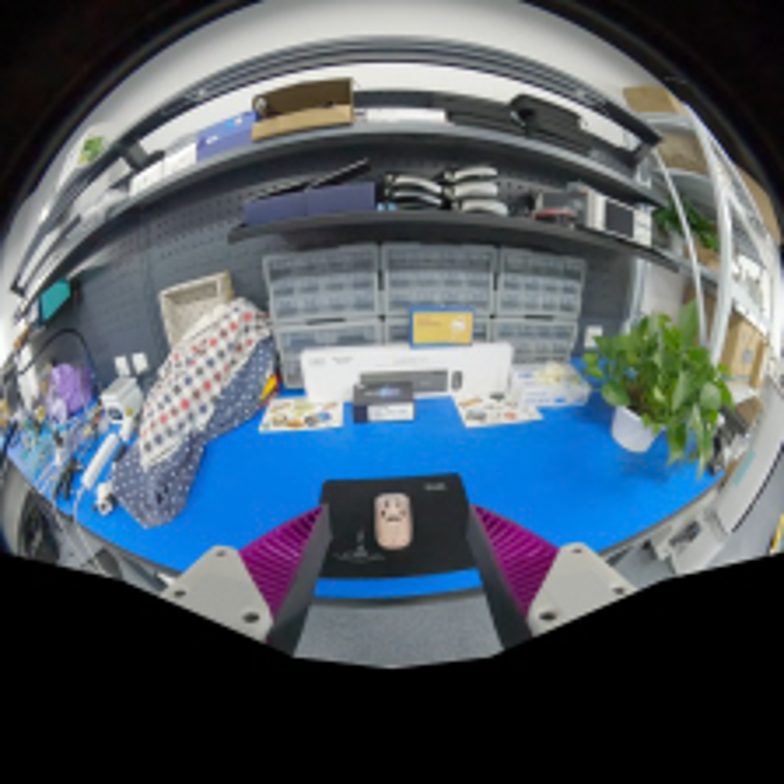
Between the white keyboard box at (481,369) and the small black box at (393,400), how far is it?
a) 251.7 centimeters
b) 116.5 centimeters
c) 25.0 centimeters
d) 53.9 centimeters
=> c)
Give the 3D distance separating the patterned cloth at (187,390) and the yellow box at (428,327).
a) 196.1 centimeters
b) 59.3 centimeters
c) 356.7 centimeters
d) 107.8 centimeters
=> b)
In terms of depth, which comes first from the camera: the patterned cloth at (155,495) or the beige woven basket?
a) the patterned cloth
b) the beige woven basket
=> a)
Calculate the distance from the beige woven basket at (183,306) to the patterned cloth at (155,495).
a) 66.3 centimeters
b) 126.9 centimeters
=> a)
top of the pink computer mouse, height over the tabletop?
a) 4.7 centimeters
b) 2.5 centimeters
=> b)
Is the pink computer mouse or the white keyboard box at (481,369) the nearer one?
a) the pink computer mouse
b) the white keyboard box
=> a)
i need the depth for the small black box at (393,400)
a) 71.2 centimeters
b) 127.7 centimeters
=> a)
